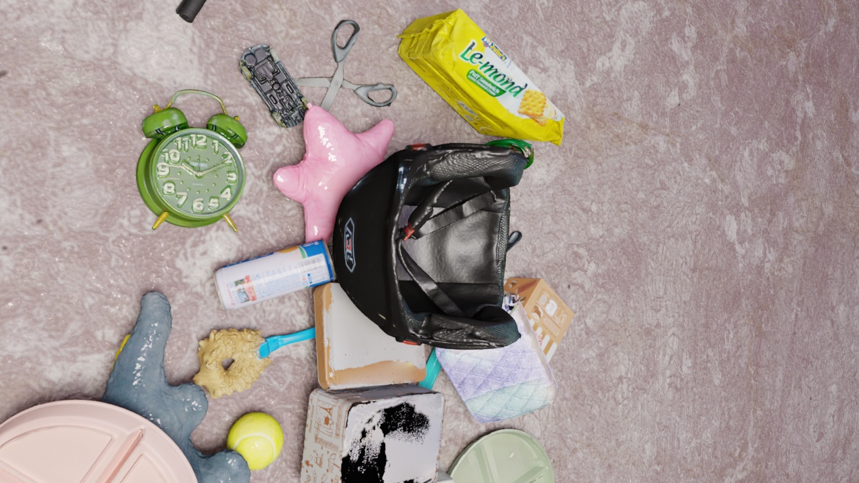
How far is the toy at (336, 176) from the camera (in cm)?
78.2
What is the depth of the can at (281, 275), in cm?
73.3
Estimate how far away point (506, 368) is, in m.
0.837
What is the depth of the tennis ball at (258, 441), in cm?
72.8
